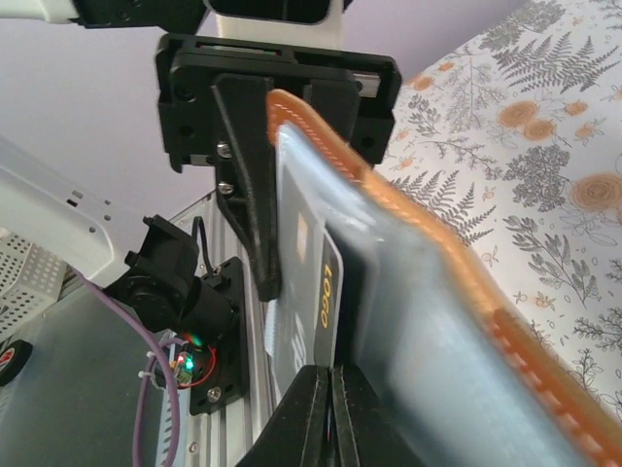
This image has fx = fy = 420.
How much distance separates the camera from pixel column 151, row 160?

27.0 inches

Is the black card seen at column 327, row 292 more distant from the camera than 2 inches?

yes

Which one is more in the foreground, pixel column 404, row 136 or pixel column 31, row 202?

pixel column 31, row 202

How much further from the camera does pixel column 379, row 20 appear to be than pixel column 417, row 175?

5.7 inches

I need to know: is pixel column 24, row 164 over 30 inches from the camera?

no

